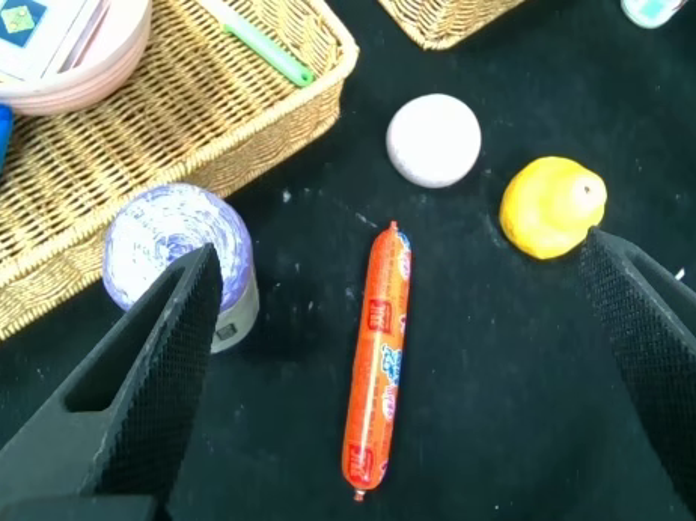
from the camera's view, the yellow fruit at x=553, y=202 is, relative to the sausage, on the right.
The way the yellow fruit at x=553, y=202 must go, vertically in the frame, to land at the sausage is down.
